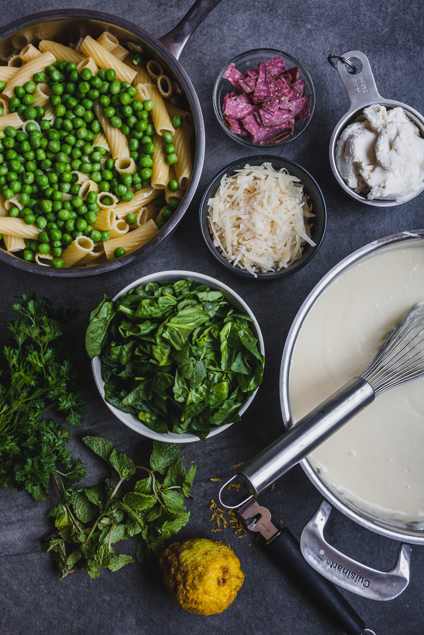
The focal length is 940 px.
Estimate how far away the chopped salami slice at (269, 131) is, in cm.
86.7
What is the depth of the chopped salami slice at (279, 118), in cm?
86.1
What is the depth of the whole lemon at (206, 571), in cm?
82.1
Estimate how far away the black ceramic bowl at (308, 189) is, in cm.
84.8
